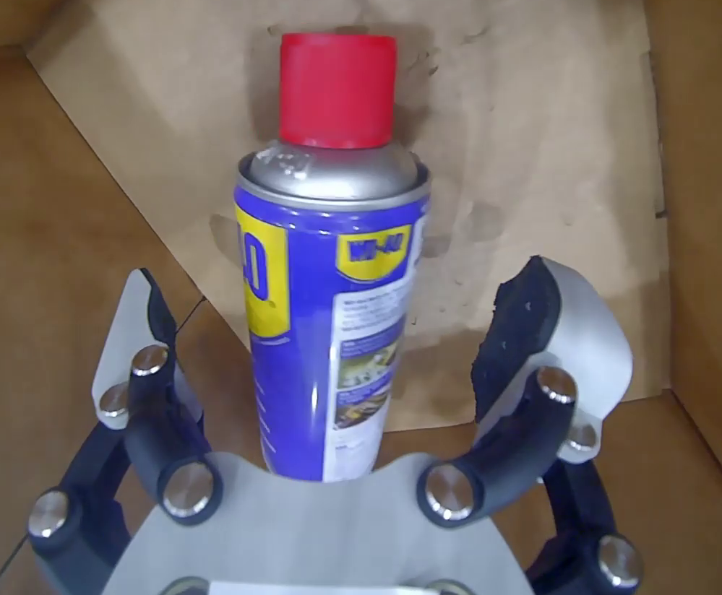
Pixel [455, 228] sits 15.1 cm from the camera.
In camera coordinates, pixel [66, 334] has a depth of 12.2 cm.
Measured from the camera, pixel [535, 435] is 6.9 cm away.
